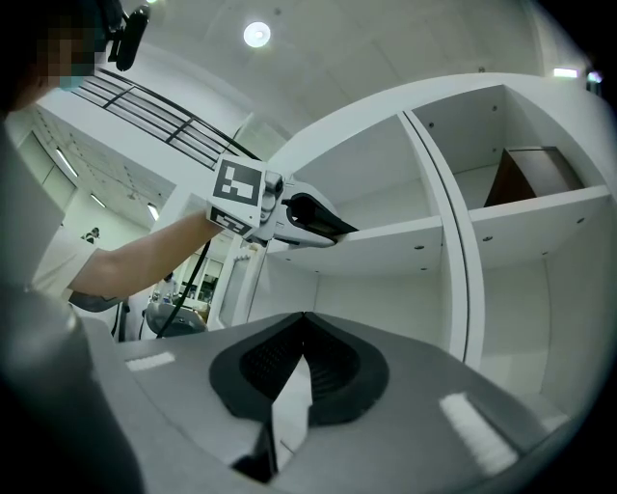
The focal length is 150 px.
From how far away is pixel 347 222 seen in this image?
56.9 centimetres

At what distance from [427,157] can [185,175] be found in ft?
7.775

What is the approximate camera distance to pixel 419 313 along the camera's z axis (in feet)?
0.924

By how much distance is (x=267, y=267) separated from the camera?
0.409 metres

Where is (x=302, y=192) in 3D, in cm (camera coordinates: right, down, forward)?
(-0.8, -8.4, 23.1)

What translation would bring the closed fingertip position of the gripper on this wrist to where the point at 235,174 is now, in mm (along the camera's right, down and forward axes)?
(-78, -136, 47)

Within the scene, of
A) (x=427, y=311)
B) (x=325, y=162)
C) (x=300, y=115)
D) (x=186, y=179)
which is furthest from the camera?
(x=300, y=115)

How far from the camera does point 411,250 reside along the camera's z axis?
20.9 centimetres

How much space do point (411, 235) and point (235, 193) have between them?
0.229 m

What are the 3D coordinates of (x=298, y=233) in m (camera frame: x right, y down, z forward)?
(-0.013, -0.015, 0.214)

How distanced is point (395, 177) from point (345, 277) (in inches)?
15.44

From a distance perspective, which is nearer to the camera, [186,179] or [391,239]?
[391,239]

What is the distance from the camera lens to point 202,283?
17.760 feet

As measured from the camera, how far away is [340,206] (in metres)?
0.632

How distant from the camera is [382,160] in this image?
399 mm

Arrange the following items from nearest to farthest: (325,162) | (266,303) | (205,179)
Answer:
(266,303)
(325,162)
(205,179)

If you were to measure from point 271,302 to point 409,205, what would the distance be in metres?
0.529

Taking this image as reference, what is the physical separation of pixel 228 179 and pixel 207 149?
3.144m

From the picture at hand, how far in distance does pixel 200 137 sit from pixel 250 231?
330.1 centimetres

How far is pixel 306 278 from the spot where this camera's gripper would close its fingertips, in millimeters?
405

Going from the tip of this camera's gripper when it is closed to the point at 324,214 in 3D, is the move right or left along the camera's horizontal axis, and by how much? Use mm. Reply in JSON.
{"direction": "right", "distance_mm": 35}

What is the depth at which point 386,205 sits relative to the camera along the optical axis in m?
0.473

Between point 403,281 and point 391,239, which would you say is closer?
point 391,239

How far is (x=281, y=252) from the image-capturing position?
0.376 m

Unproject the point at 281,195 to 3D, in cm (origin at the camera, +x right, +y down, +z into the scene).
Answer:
(-4.0, -7.3, 21.1)

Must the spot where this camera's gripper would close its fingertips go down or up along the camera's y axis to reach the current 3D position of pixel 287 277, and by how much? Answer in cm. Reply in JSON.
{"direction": "down", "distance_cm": 5.3}

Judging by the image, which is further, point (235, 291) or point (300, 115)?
point (300, 115)
